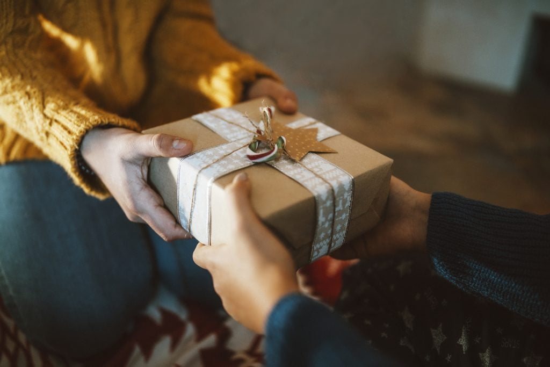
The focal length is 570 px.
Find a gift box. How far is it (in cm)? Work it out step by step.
Location: (276, 179)
Edges: (153, 159), (386, 196)
Size in the image = √((386 − 153)² + (196 − 159)²) = 236 px
Actual size ≈ 23.6 cm
Distance from the camera = focal length × actual size / size in the image = 570 × 23.6 / 236 = 57.0 cm
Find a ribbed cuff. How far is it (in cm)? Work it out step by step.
Location: (73, 136)
Edges: (76, 105), (86, 192)
Size in the image = √((86 − 76)² + (192 − 105)²) = 88 px
Actual size ≈ 9.8 cm
Distance from the camera = focal length × actual size / size in the image = 570 × 9.8 / 88 = 63.5 cm
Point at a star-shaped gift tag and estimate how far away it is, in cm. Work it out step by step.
Location: (282, 140)
Edges: (254, 138), (335, 151)
Size in the image = √((335 − 254)² + (151 − 138)²) = 82 px
Actual size ≈ 8.5 cm
Distance from the camera = focal length × actual size / size in the image = 570 × 8.5 / 82 = 59.1 cm
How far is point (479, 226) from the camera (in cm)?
60.7
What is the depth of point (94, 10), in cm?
74.4
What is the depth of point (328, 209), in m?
0.551
